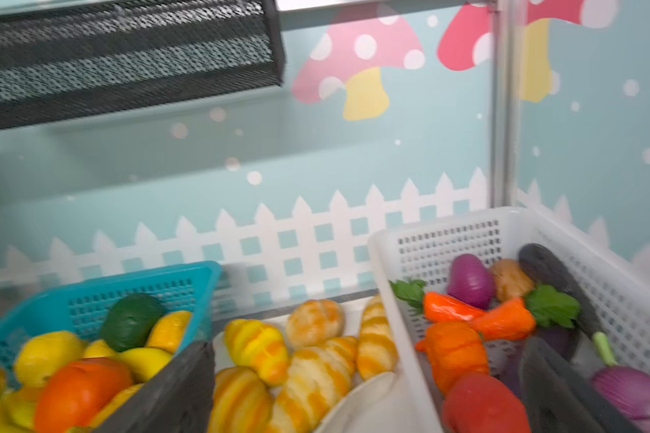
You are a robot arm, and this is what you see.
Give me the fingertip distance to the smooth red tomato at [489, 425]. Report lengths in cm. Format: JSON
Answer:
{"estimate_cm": 24}
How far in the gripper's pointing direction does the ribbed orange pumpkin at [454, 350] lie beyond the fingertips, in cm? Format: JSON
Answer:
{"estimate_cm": 18}
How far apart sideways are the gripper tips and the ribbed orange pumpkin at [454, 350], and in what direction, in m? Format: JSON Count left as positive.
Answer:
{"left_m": -0.10}
